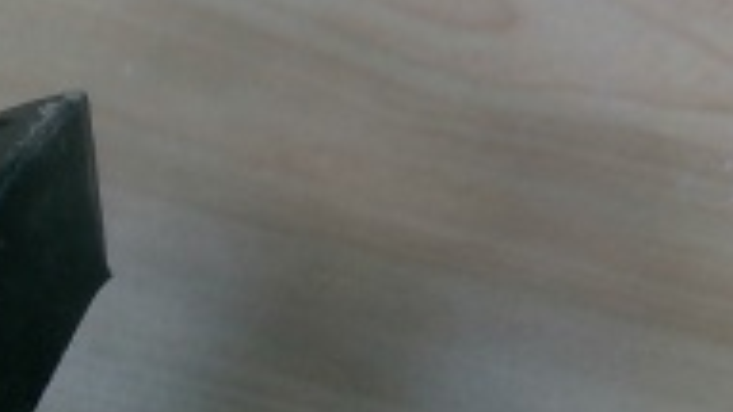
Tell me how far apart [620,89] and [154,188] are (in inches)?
3.00

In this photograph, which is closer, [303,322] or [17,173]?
[17,173]

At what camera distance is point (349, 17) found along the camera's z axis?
127mm

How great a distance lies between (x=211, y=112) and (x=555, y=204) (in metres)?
0.057

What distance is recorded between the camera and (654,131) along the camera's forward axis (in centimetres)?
13.2

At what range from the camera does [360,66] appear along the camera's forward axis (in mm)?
129

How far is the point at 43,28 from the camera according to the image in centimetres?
12.7

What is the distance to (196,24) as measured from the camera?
0.416 feet

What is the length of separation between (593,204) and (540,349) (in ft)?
0.086

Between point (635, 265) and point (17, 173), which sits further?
point (635, 265)

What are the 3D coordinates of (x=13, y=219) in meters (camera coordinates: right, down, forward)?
(-0.031, 0.001, 0.074)

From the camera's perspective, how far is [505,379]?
14.4 cm

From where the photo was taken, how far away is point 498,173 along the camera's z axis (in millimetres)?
134

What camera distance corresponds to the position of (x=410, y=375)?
144mm

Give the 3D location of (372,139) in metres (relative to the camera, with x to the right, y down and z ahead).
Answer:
(0.001, -0.011, 0.133)

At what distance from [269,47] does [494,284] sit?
54mm

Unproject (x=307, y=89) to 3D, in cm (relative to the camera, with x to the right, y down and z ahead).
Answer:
(-0.9, -1.9, 13.0)

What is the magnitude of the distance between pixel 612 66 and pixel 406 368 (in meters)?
0.060

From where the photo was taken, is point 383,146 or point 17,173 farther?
point 383,146

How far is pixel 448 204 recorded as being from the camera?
0.136 meters

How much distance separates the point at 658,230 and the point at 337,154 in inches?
2.13
